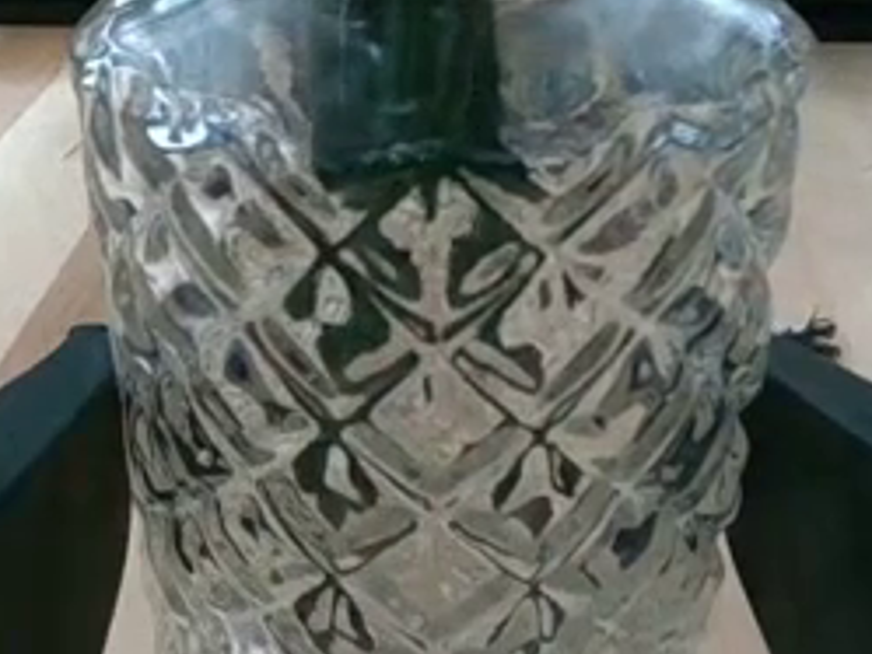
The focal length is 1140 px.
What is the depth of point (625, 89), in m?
0.072
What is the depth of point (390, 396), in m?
0.076
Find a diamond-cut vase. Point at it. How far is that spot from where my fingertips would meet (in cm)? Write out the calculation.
Where the fingertips would meet: at (427, 377), depth ≈ 11.0 cm
Diamond-cut vase: at (446, 323), depth ≈ 7.4 cm
Forward = object depth - fingertip depth = 7.4 - 11.0 = -3.6 cm
Right of the fingertips ≈ -0.2 cm
Down from the fingertips ≈ -1.0 cm
Distance = sqrt(forward^2 + right^2 + down^2) = sqrt((-3.6)^2 + (-0.2)^2 + (-1.0)^2) = 3.7 cm
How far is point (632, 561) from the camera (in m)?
0.086
